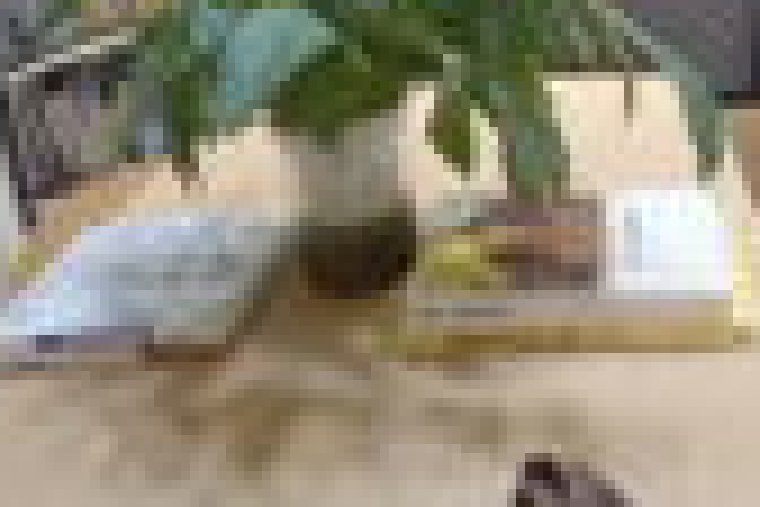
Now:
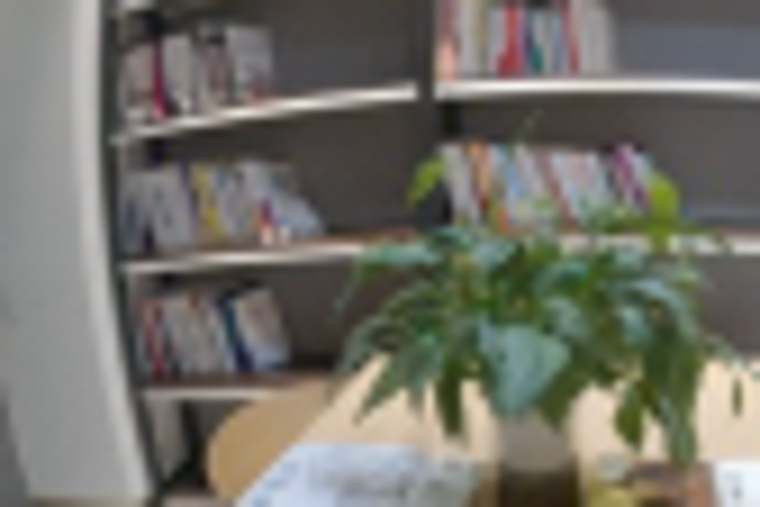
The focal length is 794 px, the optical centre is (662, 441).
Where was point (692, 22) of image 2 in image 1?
out of view
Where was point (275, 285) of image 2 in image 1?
hidden
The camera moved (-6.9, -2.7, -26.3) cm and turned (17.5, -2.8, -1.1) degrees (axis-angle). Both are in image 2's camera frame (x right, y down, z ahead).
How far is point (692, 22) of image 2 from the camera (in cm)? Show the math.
Same point in image 1: out of view, so can't triangulate
Depth ~ 199.1 cm
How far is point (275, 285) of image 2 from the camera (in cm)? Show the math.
Same point in image 1: hidden, so can't triangulate
Depth ~ 230.1 cm
